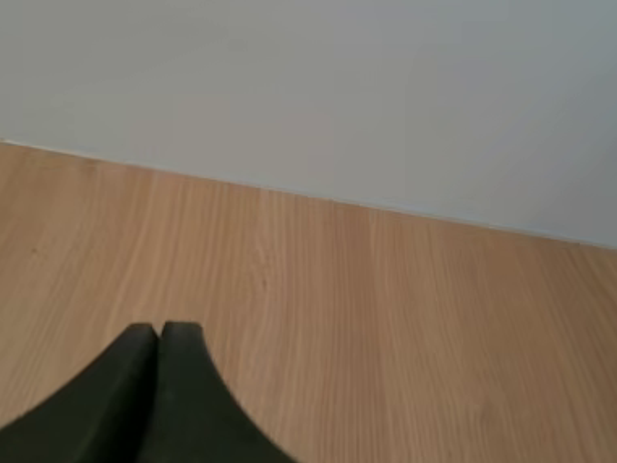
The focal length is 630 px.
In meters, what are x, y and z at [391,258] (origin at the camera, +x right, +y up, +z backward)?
(0.056, -0.018, -0.447)

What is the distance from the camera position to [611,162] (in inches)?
17.97

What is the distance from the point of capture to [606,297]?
46.7 centimetres

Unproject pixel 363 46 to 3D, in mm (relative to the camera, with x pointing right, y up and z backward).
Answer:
(34, 118, -396)

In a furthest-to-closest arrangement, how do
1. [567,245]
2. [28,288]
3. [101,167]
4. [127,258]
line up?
1. [567,245]
2. [101,167]
3. [127,258]
4. [28,288]

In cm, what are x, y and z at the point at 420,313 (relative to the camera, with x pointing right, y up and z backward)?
(7.0, -5.1, -41.6)

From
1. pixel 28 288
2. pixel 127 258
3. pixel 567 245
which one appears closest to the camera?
pixel 28 288

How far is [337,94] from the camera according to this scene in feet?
1.378

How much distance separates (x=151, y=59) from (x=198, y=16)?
45mm

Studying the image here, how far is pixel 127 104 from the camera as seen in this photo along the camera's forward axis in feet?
1.396

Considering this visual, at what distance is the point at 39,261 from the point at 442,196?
11.30 inches

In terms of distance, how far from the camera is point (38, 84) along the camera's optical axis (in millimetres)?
416

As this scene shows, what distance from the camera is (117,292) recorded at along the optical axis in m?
0.372

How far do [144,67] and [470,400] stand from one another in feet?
0.946

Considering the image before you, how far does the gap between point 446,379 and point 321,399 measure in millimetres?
78

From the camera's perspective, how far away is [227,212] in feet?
1.456

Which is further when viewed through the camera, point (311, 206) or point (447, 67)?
point (311, 206)

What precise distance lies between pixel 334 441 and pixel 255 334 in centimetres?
7.5

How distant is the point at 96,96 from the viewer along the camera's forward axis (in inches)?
16.60

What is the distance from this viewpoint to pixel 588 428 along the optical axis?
15.02 inches

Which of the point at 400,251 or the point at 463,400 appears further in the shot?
the point at 400,251

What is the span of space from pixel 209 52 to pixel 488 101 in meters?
0.186
